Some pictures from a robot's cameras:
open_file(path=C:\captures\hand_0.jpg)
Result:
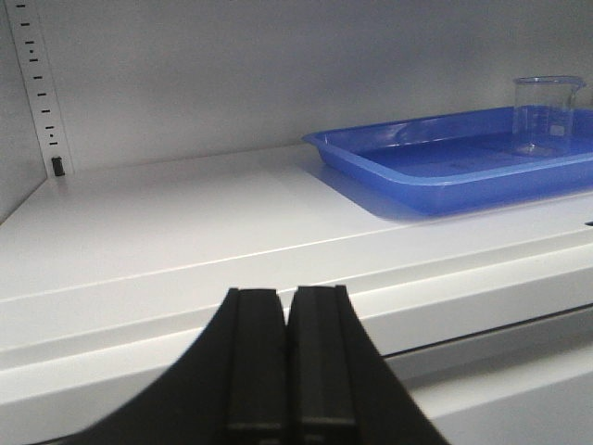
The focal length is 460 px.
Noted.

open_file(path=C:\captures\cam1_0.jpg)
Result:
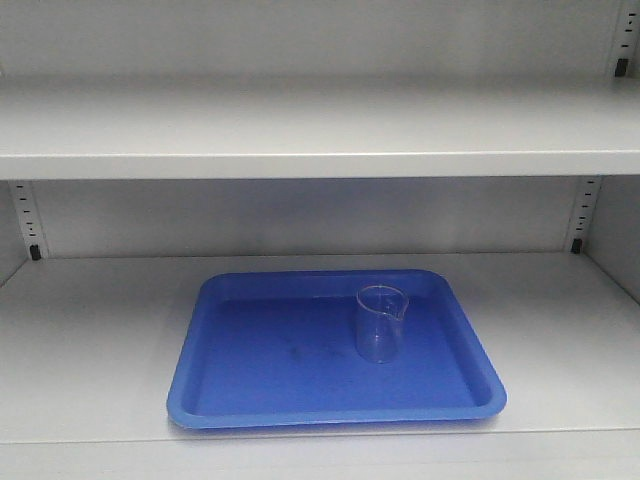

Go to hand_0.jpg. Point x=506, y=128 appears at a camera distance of 59.0 centimeters.
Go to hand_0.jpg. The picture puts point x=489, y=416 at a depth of 25.5 centimeters.
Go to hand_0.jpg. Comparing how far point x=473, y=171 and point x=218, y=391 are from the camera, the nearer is point x=218, y=391.
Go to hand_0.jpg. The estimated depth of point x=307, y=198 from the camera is 39.5 centimeters.
